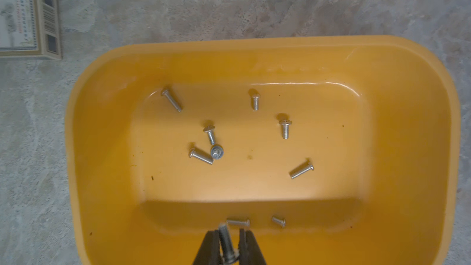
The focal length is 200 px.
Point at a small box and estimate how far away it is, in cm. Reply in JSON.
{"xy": [7, 25], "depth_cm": 16.4}
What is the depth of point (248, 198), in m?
0.188
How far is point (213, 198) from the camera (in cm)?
18.8
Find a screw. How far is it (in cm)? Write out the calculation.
Pixel: (194, 154)
Endpoints: (189, 152), (213, 159)
Size in the image = √((213 − 189)² + (159 − 152)²) = 25 px
Real size ≈ 2.2 cm
Depth = focal length × real size ÷ size in the image = 200 × 2.2 ÷ 25 = 17.6 cm
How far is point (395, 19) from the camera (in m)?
0.173
